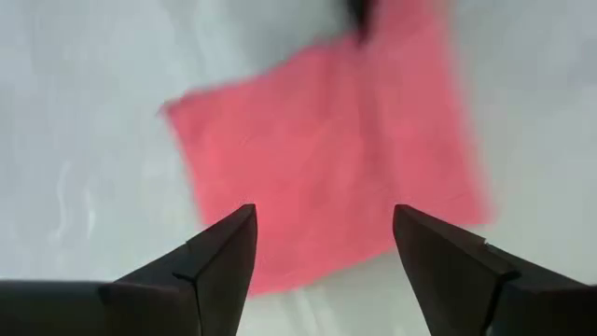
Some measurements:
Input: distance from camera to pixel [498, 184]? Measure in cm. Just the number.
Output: 17.7
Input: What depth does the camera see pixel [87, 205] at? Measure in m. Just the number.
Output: 0.204
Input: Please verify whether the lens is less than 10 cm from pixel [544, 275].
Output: yes
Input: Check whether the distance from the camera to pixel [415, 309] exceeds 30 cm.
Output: no
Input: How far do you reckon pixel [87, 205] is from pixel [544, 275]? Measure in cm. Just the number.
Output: 24.3
